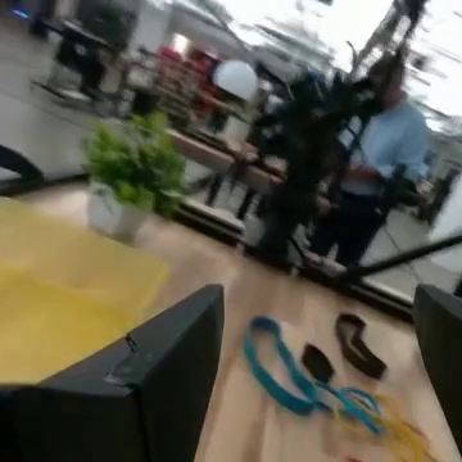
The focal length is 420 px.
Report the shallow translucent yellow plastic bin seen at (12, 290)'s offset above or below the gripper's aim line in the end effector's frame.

12.8 cm down

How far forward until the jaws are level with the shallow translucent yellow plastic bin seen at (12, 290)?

about 25.1 cm

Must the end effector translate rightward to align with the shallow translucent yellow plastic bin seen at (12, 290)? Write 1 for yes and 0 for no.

0

